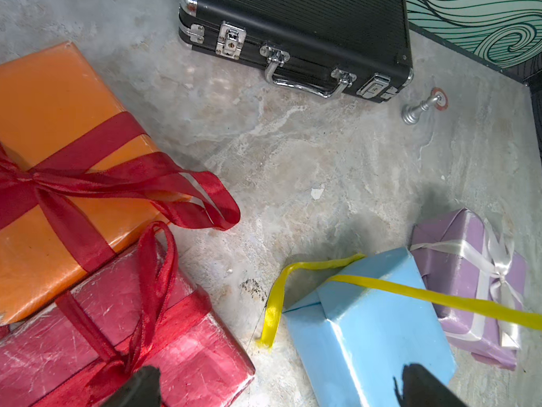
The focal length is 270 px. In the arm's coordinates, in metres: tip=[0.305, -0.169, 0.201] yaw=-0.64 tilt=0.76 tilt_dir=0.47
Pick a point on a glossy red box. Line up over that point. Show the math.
Glossy red box: pixel (193, 351)
Going straight down, the gripper lands at: (219, 325)
Error right in the image: about -0.018 m
Error up in the image: about -0.016 m
Image right, in the arm's axes = (cos(yaw), sin(yaw)) = (cos(-0.64), sin(-0.64)) = (0.802, -0.597)
Image up, in the arm's axes = (-sin(yaw), cos(yaw)) = (0.597, 0.802)
Move = error right * image right + error up * image up = -0.018 * (0.802, -0.597) + (-0.016) * (0.597, 0.802) = (-0.024, -0.002) m
New position = tip + move = (0.305, -0.169) + (-0.024, -0.002) = (0.281, -0.171) m
Distance to move = sqrt((-0.024)^2 + (-0.002)^2) = 0.024 m
Lined up before the move (within 0.02 m)? 0.024 >= 0.02, so no
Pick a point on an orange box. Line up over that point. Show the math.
Orange box: pixel (41, 87)
Going straight down, the gripper lands at: (219, 325)
Error right in the image: about -0.127 m
Error up in the image: about 0.154 m
Image right, in the arm's axes = (cos(yaw), sin(yaw)) = (cos(-0.64), sin(-0.64)) = (0.802, -0.597)
Image up, in the arm's axes = (-sin(yaw), cos(yaw)) = (0.597, 0.802)
Move = error right * image right + error up * image up = -0.127 * (0.802, -0.597) + 0.154 * (0.597, 0.802) = (-0.010, 0.199) m
New position = tip + move = (0.305, -0.169) + (-0.010, 0.199) = (0.295, 0.030) m
Distance to move = sqrt((-0.010)^2 + 0.199^2) = 0.199 m
Lined up before the move (within 0.02 m)? 0.199 >= 0.02, so no
